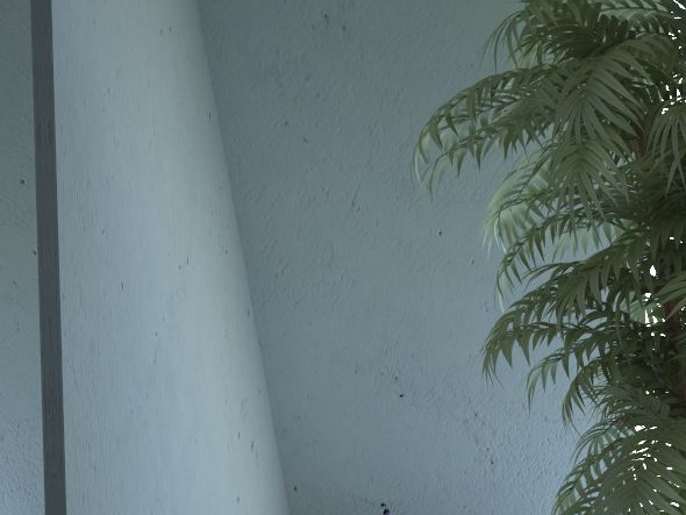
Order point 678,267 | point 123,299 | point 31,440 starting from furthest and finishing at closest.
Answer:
point 123,299 > point 678,267 > point 31,440

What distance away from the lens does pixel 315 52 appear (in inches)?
100

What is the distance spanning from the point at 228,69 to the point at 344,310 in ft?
2.56

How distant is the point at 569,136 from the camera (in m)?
1.59

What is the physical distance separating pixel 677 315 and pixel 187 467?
41.7 inches

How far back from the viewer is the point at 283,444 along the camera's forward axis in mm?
3261

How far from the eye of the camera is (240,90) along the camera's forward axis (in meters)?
2.62

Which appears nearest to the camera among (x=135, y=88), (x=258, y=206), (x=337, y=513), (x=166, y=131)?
(x=135, y=88)

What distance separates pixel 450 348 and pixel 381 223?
1.53 feet

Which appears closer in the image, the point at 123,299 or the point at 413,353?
the point at 123,299

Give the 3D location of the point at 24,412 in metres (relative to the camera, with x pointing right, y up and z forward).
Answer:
(-0.44, -0.21, 1.44)

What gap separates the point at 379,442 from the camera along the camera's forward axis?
3.23m

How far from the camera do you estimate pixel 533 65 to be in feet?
6.78

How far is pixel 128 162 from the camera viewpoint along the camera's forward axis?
1.90m

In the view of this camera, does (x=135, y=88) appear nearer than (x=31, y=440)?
No

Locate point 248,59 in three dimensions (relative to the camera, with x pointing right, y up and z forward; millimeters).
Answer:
(-233, 486, 2571)

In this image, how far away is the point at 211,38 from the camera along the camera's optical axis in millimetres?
2548

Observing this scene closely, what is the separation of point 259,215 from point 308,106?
35 cm

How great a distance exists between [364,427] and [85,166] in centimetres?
173

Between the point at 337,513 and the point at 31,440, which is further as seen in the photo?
the point at 337,513

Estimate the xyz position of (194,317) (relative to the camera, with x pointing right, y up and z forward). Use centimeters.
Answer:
(-33, -14, 232)

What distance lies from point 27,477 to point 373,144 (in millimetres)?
1470

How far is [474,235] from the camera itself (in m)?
2.80
